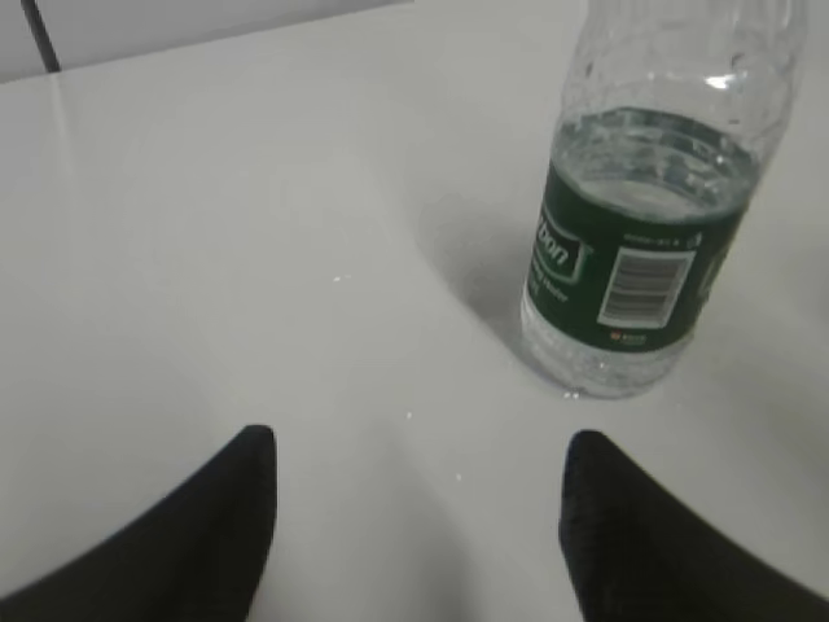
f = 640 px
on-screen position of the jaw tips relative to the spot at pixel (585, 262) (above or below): Below.
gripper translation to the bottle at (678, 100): Right: 6.5 centimetres, then up: 5.9 centimetres, then forward: 7.2 centimetres.
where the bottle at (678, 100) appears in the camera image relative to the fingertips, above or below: Above.
